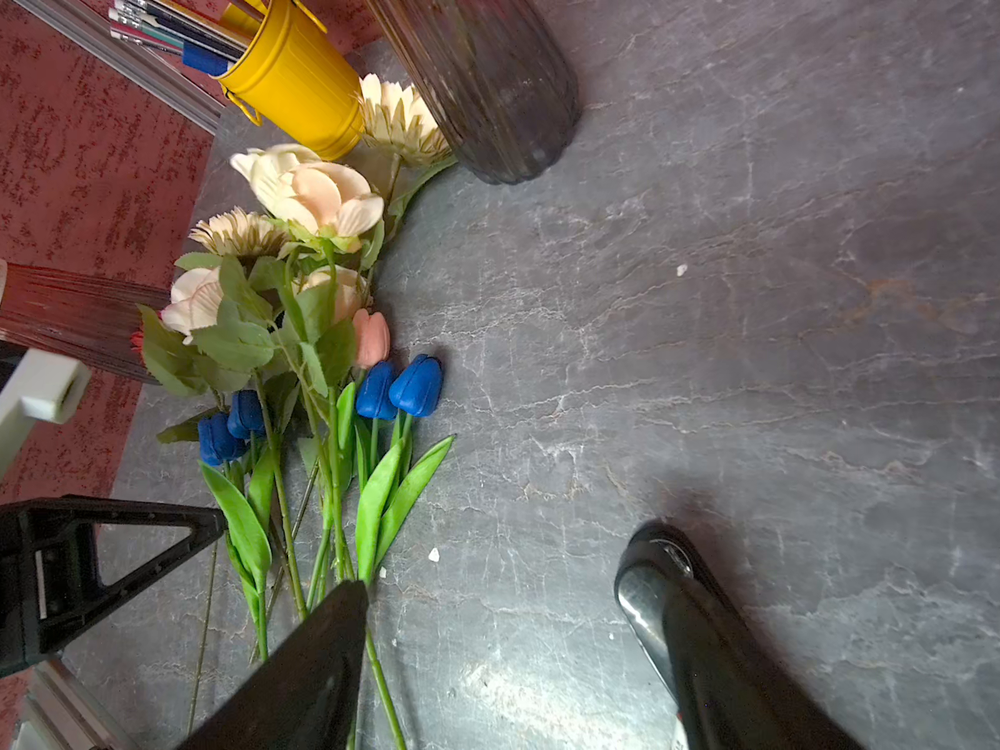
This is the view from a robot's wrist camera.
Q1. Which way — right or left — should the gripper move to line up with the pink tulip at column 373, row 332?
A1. Left.

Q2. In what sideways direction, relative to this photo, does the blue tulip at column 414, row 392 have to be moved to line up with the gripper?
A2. Right.

